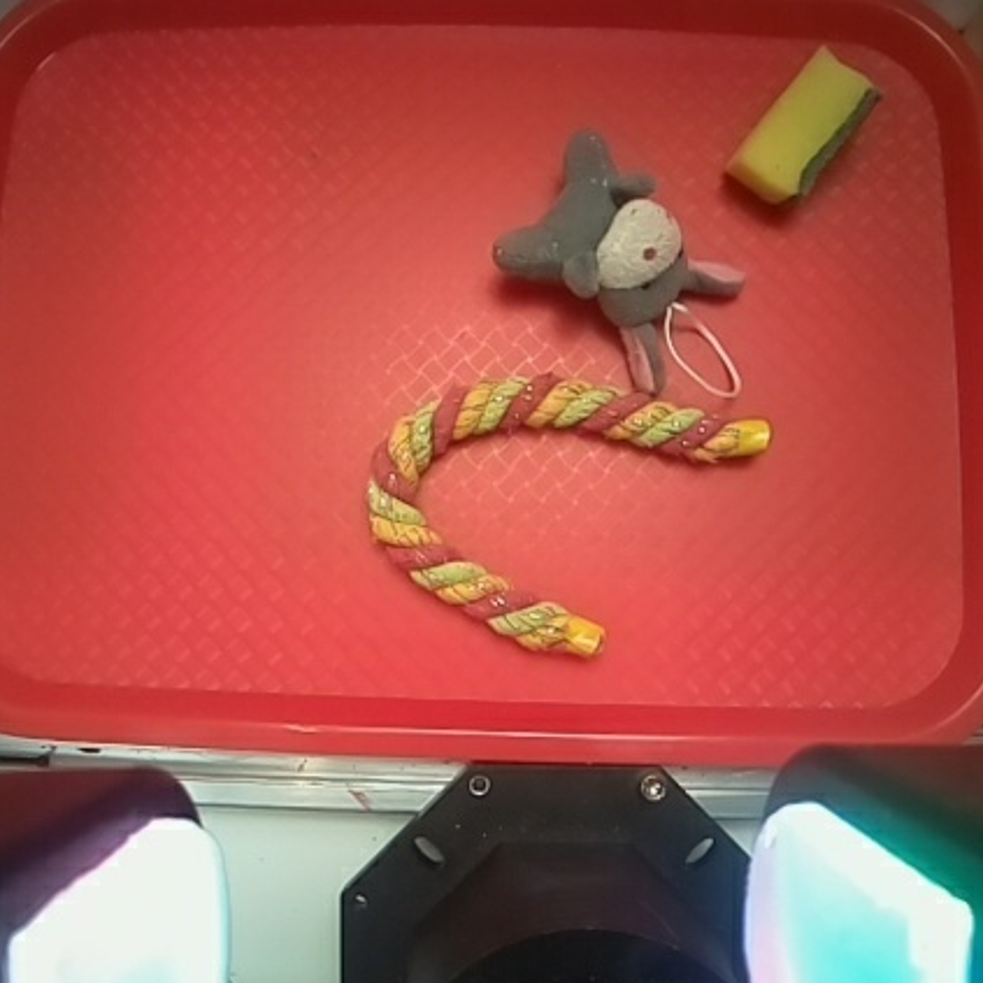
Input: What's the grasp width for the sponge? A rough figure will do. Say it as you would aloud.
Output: three centimetres
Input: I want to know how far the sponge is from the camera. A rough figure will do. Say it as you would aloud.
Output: twenty-nine centimetres
